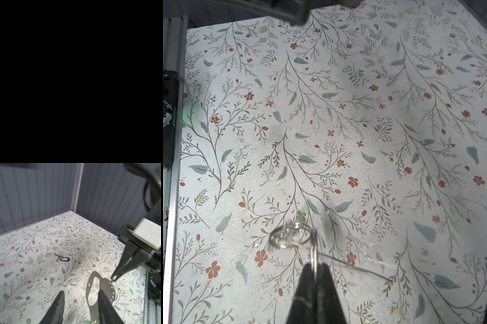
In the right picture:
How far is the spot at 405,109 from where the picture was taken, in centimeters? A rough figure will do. 40 cm or so.
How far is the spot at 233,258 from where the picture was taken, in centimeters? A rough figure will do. 28 cm or so.
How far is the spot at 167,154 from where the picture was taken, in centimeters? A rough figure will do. 33 cm or so.
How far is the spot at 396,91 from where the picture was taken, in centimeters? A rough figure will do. 41 cm or so.
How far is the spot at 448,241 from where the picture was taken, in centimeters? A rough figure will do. 30 cm or so.
